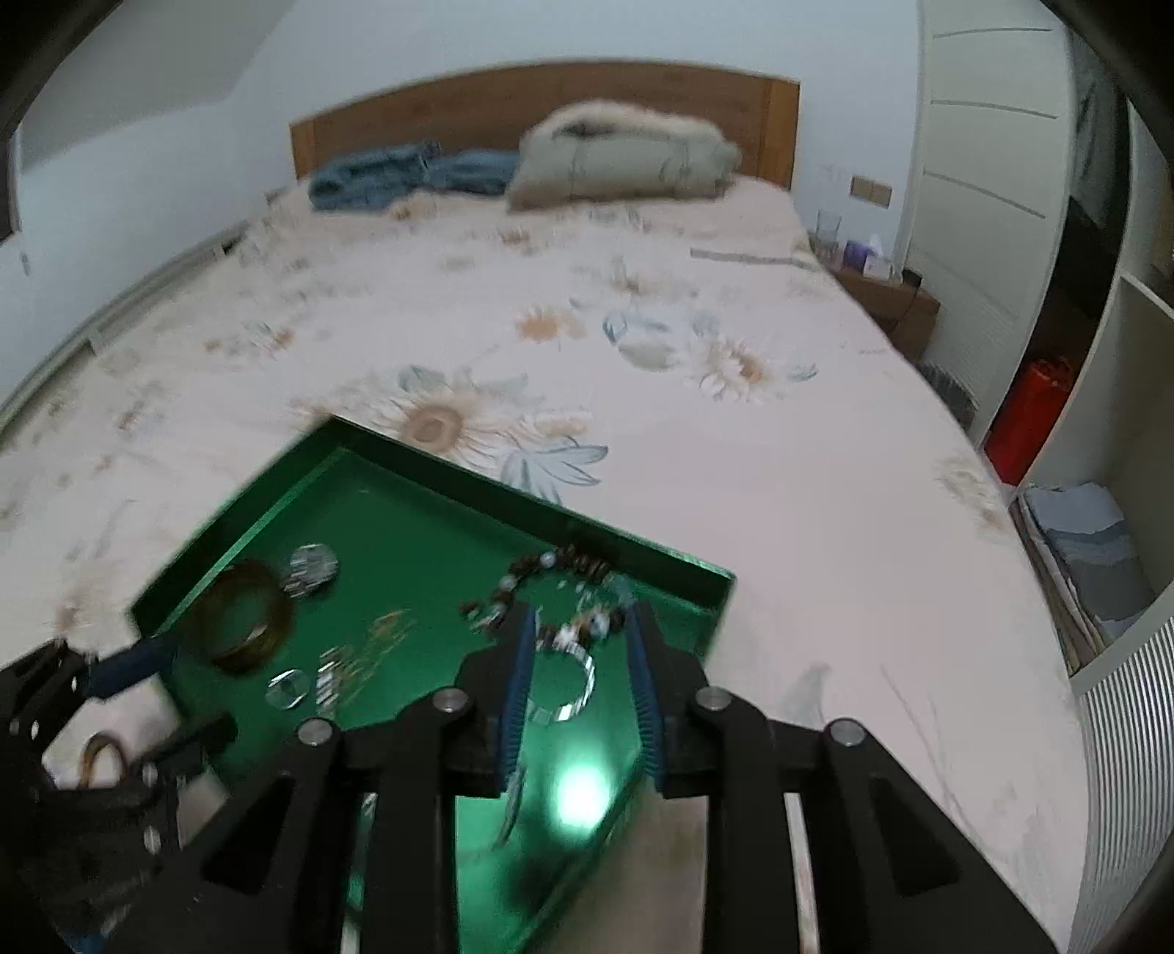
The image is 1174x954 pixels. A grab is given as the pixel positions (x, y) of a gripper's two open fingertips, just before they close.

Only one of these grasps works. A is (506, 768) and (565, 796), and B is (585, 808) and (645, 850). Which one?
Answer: B

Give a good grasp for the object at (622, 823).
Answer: [[589, 811], [649, 839]]

